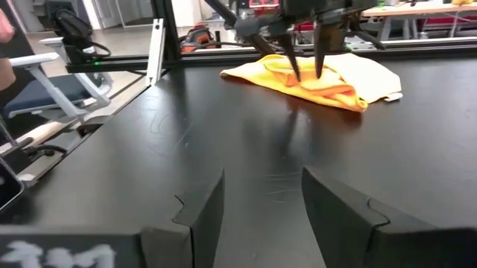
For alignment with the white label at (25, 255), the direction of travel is left.
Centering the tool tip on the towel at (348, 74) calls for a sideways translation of 15.1 cm to the right.
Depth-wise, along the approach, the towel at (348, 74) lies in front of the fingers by 27.2 cm.
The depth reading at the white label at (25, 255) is 3.6 cm.
